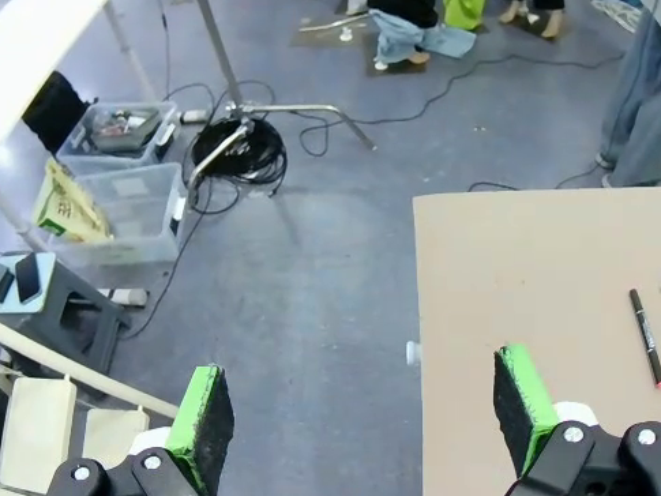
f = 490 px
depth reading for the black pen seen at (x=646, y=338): 0.5 meters
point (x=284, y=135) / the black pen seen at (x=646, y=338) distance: 1.8 meters
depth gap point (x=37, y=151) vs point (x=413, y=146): 0.4 meters
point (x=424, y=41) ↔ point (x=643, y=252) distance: 2.0 meters
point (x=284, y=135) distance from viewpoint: 2.1 meters
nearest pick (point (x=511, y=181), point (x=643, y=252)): point (x=643, y=252)
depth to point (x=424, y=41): 2.2 meters
